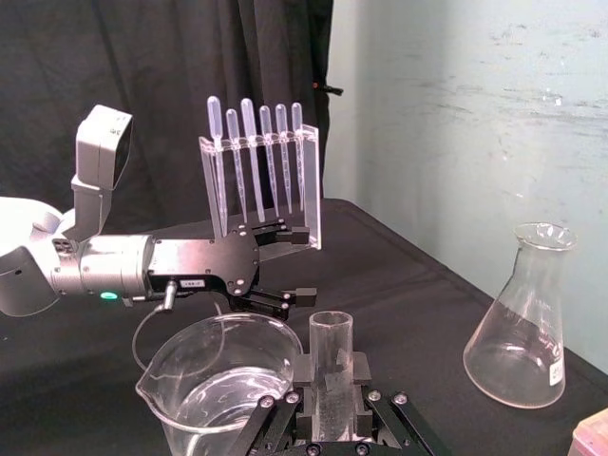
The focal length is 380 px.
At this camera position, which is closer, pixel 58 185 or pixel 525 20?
pixel 525 20

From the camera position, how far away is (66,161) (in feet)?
3.487

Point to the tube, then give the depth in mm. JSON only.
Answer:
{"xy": [330, 366], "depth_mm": 148}

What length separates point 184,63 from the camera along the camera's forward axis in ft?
3.312

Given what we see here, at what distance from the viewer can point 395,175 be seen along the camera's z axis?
3.619ft

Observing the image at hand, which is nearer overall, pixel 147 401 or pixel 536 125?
pixel 147 401

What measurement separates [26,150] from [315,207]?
3.065 feet

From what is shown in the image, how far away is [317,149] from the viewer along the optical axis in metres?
0.537

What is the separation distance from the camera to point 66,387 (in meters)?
0.373

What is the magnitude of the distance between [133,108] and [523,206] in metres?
1.001

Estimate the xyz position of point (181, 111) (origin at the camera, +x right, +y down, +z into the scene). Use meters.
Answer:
(-0.356, -0.343, 1.067)

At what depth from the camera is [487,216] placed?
0.787m

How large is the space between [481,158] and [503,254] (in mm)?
204

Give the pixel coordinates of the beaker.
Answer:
(152, 389)

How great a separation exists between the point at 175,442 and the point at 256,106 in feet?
2.751

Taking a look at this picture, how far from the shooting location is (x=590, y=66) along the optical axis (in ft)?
1.795

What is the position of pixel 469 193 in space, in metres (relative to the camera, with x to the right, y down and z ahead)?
(0.364, -0.084, 0.828)

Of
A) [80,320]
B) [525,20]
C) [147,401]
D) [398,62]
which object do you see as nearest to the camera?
[147,401]

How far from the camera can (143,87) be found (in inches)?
40.22
